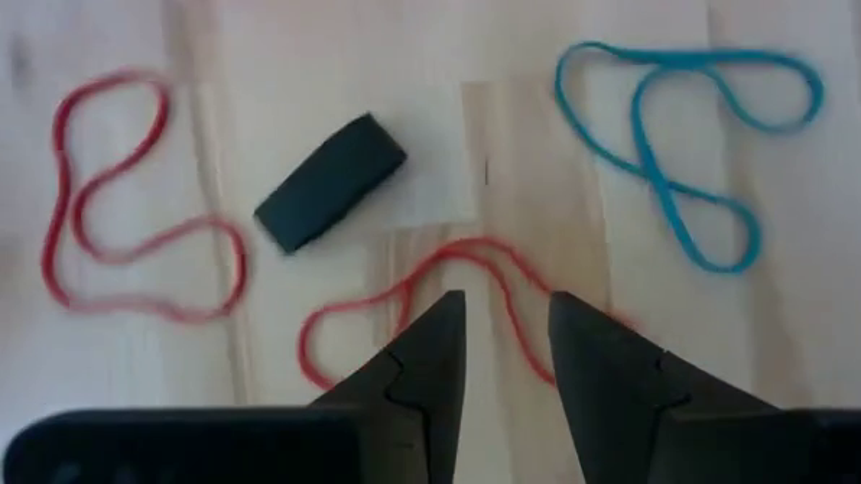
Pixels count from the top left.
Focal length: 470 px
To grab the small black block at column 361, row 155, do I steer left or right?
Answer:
left
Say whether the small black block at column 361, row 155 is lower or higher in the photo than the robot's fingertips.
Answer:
higher
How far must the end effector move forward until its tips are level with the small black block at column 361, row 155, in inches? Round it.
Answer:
2
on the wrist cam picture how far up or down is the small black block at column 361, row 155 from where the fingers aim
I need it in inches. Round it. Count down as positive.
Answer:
-1
